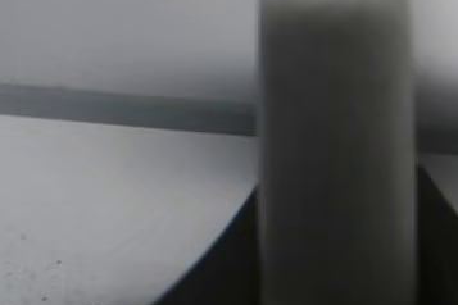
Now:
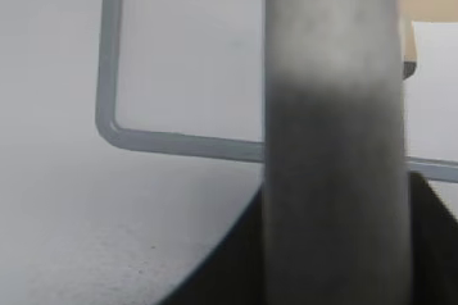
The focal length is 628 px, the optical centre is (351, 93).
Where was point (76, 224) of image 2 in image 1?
out of view
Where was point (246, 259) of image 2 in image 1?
on the gripper
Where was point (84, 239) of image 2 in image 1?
out of view
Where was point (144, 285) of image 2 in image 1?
out of view
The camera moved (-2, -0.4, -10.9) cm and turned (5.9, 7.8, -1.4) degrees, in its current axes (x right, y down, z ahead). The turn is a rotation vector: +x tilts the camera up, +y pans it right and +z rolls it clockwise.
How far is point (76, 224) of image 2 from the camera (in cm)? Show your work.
In image 1: out of view, so can't triangulate
Depth by eye ≈ 26.0 cm
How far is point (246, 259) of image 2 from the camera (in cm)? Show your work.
In image 1: it moves with the camera, so can't triangulate
Depth by eye ≈ 9.0 cm
